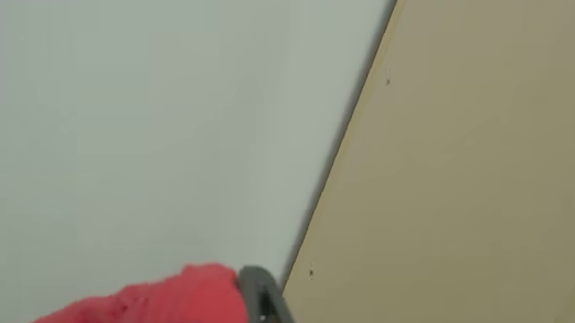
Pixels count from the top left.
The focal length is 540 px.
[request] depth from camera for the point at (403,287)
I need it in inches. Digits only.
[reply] 49.5
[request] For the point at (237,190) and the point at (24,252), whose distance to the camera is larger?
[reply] point at (237,190)
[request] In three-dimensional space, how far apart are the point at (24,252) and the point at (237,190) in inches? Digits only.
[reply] 18.4
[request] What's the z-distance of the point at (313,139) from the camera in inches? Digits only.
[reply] 48.3
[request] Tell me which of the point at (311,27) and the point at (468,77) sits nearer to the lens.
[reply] point at (311,27)
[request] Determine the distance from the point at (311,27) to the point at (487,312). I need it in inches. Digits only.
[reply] 27.4
